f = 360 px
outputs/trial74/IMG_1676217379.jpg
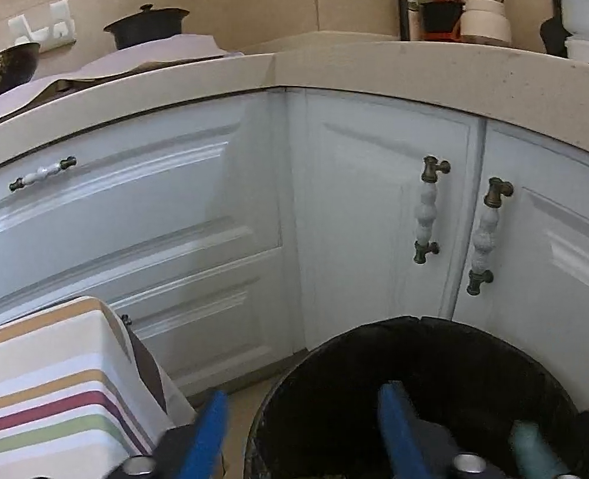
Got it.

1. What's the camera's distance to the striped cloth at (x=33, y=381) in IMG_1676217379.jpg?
That's 192mm.
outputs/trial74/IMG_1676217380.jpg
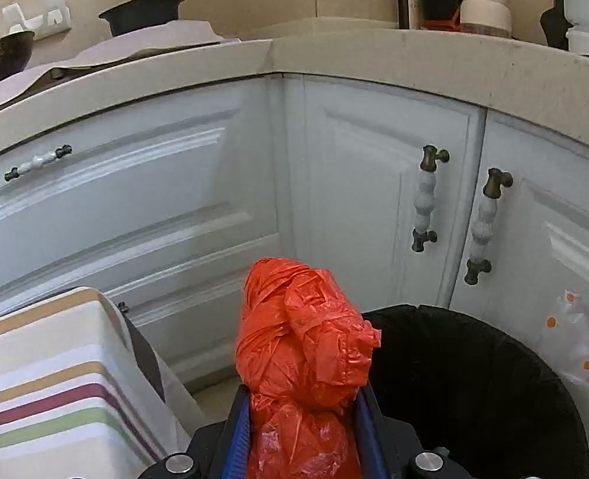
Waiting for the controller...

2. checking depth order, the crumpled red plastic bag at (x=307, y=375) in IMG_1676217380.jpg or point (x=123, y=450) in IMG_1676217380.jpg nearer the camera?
The crumpled red plastic bag at (x=307, y=375) in IMG_1676217380.jpg is the nearer one.
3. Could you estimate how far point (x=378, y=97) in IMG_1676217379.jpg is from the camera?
I'd estimate 398mm.
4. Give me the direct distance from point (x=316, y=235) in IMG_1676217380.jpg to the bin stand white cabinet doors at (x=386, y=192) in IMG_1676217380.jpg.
Estimated: 235mm.
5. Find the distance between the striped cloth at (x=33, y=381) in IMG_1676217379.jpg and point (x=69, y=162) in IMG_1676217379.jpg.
They're about 378mm apart.
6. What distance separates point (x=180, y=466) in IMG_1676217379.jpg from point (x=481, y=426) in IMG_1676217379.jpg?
My estimate is 337mm.
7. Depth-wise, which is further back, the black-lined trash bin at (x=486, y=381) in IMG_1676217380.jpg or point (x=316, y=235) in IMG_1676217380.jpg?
That would be point (x=316, y=235) in IMG_1676217380.jpg.
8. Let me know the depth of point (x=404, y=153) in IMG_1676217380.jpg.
The depth is 389mm.
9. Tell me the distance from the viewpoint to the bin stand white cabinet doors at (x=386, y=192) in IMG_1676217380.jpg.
I'd say 438mm.
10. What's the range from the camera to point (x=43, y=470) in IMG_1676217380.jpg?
Depth: 130mm.
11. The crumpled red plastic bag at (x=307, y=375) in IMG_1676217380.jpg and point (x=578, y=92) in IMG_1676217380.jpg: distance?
Looks like 241mm.
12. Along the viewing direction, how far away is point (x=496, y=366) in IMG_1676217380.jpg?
Close to 287mm.
